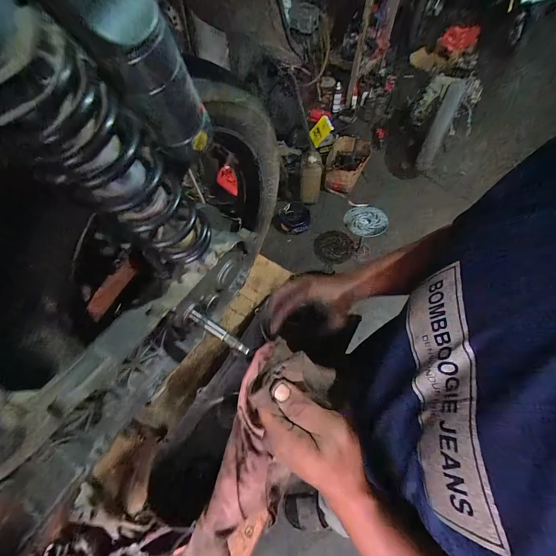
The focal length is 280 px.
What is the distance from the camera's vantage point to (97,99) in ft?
0.474

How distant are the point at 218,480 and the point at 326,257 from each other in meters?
1.304

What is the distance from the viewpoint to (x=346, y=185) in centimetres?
181.3

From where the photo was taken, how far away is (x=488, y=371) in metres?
0.198

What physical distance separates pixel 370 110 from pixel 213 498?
2614 mm

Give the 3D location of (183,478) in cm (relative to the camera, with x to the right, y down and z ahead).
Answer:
(-16.6, 35.3, 48.4)

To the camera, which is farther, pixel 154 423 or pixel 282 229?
pixel 282 229

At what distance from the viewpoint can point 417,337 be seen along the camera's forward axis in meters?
0.269

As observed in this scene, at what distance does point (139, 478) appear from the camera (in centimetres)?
51.9

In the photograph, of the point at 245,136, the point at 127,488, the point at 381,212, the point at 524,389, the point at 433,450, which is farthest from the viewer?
the point at 381,212

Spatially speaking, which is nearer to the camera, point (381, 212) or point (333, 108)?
point (381, 212)

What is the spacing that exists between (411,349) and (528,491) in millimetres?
125

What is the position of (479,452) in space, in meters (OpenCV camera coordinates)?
(0.135, 0.117, 0.184)

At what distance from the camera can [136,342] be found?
0.299 meters

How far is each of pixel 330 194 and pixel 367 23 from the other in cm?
128.3

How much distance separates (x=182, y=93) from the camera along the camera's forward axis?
0.184m

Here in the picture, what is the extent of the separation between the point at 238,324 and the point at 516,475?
536 millimetres

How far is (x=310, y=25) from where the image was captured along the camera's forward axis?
65.06 inches

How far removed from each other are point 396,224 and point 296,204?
2.788 ft

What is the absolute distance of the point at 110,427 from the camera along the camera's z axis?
1.194 ft

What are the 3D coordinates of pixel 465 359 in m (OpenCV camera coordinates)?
(0.147, 0.064, 0.216)

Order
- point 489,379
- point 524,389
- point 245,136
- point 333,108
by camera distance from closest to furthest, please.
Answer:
point 524,389 → point 489,379 → point 245,136 → point 333,108
